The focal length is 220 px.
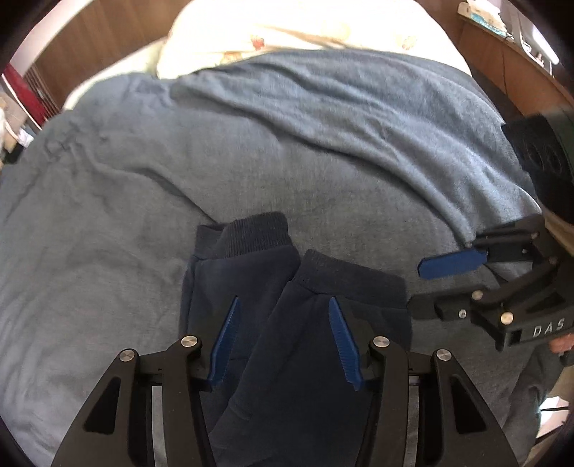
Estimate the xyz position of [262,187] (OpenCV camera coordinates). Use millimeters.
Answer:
(-20, -54, 199)

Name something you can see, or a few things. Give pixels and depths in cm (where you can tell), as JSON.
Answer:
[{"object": "wooden headboard", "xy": [89, 54]}, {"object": "grey-blue bedspread", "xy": [250, 161], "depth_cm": 21.1}, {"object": "cream pillow", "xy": [305, 25]}, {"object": "wooden ledge", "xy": [526, 70]}]

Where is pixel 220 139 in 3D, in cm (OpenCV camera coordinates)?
(-7.3, -12.1, 22.6)

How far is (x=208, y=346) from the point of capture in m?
0.07

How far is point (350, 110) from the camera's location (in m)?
0.23

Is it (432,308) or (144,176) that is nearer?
(432,308)

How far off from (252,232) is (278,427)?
14.6 cm

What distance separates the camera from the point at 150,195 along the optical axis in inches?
7.84

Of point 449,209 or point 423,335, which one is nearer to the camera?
point 423,335

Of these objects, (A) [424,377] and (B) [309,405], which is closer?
(A) [424,377]

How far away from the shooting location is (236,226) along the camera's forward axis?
16.8 centimetres

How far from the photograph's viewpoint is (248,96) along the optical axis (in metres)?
0.24

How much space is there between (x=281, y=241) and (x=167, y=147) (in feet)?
0.63

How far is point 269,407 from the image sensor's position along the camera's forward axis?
122 mm

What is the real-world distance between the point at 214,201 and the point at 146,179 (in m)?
0.10

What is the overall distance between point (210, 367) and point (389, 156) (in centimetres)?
23.1

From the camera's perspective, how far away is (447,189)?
7.25 inches

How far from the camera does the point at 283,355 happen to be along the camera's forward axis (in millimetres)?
134
